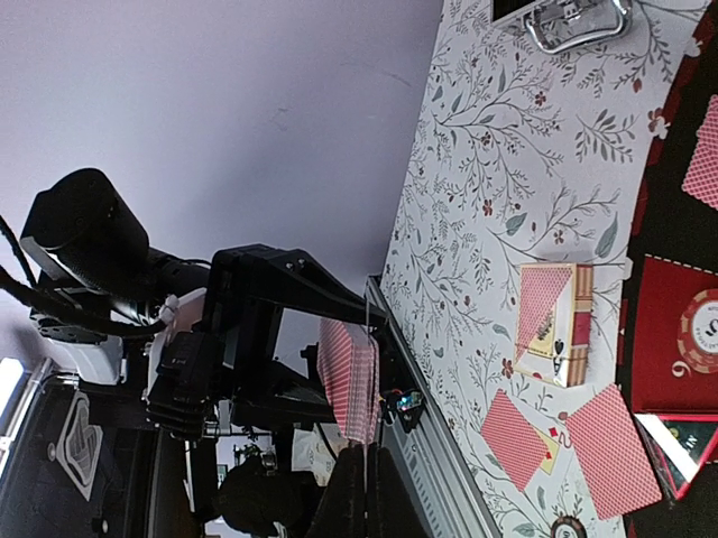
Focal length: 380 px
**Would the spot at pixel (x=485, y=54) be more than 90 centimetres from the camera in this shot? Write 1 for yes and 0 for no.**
0

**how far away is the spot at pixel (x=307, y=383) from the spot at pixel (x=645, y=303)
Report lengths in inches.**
That's roughly 9 inches.

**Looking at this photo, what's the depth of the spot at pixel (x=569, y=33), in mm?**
249 millimetres, roughly.

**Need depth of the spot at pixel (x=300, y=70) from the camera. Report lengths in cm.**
53 centimetres from the camera.

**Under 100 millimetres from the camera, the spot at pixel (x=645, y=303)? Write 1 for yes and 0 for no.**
0

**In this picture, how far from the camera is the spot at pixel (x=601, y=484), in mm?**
Roughly 206 millimetres.

